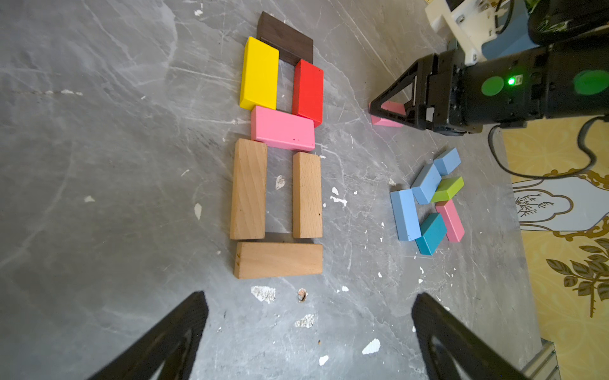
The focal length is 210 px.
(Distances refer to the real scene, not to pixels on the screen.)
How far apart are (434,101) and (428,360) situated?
0.194 m

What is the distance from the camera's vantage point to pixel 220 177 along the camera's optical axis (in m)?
0.171

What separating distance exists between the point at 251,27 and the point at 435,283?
0.375 meters

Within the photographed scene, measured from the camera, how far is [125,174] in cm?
14.0

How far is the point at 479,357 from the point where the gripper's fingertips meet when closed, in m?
0.060

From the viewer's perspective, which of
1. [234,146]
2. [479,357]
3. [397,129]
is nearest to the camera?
[479,357]

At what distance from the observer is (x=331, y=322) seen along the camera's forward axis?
201mm

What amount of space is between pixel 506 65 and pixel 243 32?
0.227 m

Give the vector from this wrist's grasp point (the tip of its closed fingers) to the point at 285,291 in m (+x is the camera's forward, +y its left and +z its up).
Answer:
(0.088, 0.018, -0.037)

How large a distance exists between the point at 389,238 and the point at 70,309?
276 millimetres

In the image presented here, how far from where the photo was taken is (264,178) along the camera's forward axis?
176 millimetres

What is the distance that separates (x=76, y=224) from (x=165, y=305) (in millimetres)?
69

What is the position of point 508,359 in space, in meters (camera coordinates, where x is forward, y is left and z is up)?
(0.376, -0.357, -0.292)

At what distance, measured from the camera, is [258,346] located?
16.5cm

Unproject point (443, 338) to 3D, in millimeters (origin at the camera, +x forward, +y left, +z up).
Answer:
(75, -48, -52)

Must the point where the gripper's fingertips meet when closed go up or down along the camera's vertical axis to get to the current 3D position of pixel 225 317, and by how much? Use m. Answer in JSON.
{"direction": "down", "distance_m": 0.042}

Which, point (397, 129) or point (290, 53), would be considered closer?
point (290, 53)

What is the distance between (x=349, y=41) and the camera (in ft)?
0.953

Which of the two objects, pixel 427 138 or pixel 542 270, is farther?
pixel 542 270

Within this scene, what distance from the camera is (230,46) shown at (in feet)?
0.642

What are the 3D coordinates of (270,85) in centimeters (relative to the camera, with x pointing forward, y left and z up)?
(19.5, 3.3, 8.4)

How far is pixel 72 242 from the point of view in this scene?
122 mm

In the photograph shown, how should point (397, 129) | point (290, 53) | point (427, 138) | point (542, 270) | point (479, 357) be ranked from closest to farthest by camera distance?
1. point (479, 357)
2. point (290, 53)
3. point (397, 129)
4. point (427, 138)
5. point (542, 270)

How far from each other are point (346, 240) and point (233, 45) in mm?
212

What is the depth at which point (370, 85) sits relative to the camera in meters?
0.300

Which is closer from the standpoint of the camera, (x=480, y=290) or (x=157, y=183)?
(x=157, y=183)

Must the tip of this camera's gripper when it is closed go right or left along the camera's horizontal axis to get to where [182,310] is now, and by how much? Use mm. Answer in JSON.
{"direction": "left", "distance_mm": 49}
